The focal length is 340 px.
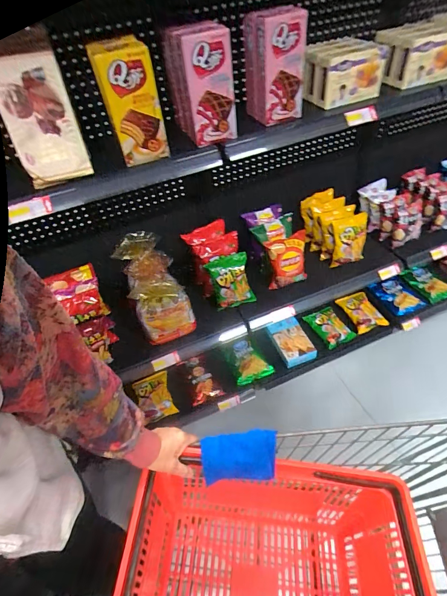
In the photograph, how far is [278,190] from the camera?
128.4 cm

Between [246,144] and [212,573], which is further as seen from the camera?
[246,144]

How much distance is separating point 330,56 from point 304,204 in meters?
0.522

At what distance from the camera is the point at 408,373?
170.0cm

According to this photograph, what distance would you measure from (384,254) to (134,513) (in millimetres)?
1232

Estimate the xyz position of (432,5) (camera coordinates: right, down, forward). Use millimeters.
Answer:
(632, -886, 1024)

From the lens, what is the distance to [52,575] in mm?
720

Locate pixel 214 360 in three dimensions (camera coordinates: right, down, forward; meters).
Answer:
(-0.038, 0.257, 1.389)

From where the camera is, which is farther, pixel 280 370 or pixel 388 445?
pixel 280 370

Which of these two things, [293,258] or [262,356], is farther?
[262,356]

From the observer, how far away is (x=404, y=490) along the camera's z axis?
0.588 metres

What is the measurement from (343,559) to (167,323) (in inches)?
29.12

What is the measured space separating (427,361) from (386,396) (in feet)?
0.868

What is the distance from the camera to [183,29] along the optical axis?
685 millimetres

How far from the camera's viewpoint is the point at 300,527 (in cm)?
74.2

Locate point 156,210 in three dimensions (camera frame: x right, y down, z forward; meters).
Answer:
(-0.225, -0.295, 1.142)

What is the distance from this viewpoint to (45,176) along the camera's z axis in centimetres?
75.0

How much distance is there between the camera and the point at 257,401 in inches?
52.63

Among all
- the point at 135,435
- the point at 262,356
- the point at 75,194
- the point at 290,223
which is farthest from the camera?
the point at 262,356

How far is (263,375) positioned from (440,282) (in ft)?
3.088

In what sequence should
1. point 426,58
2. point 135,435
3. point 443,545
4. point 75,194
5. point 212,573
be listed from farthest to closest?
point 426,58, point 75,194, point 212,573, point 443,545, point 135,435

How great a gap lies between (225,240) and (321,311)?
0.558 m

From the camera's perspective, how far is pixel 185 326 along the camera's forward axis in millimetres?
1139
